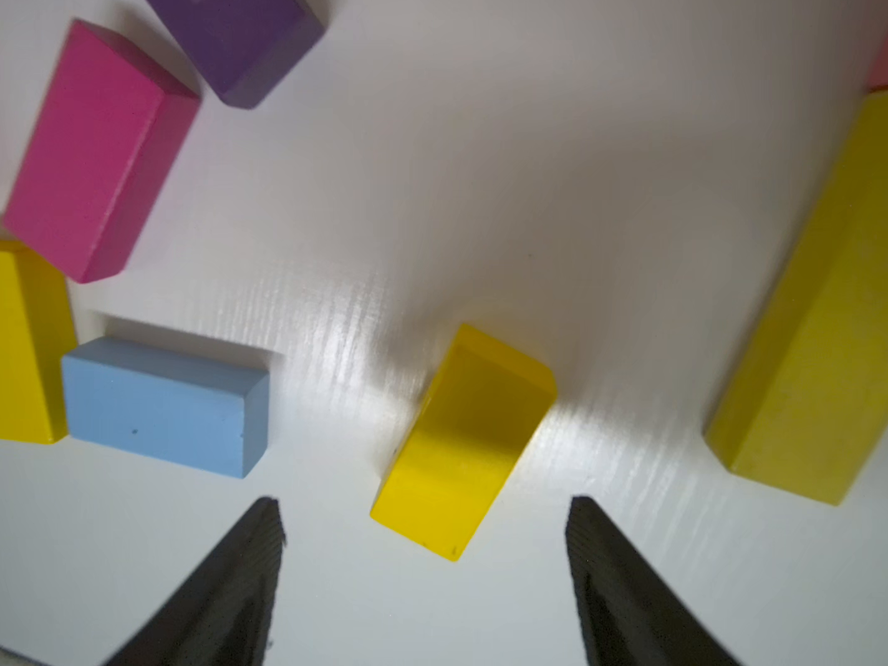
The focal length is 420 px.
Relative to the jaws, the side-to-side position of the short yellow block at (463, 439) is 13mm to the right.
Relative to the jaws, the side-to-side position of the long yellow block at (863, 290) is 105mm to the right.
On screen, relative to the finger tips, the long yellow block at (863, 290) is higher.
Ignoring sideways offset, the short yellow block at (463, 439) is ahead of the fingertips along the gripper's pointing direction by 26mm.
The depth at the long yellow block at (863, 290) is 98mm.
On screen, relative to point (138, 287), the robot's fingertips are lower.
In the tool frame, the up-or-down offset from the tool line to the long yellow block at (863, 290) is 44mm up.
